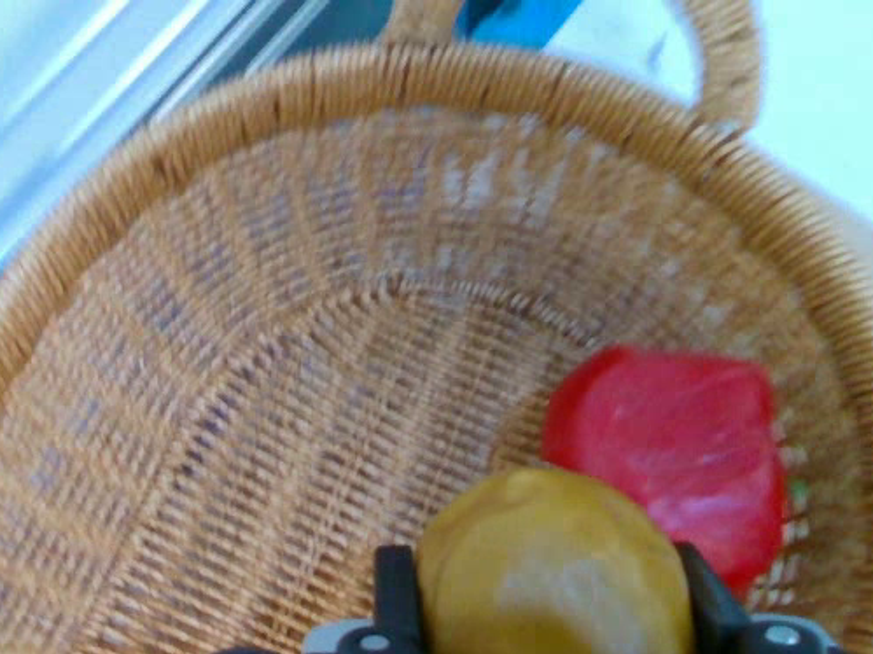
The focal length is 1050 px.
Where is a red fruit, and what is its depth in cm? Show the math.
Pixel: (672, 427)
Opposite edges: (583, 364), (783, 503)
Apparent span = √((783 − 583)² + (503 − 364)²) = 244 px
Real span ≈ 6.4 cm
Depth = focal length × real span / apparent span = 1050 × 6.4 / 244 = 27.5 cm
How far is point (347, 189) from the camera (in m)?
0.342
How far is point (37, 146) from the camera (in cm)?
44.9
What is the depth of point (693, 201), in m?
0.316
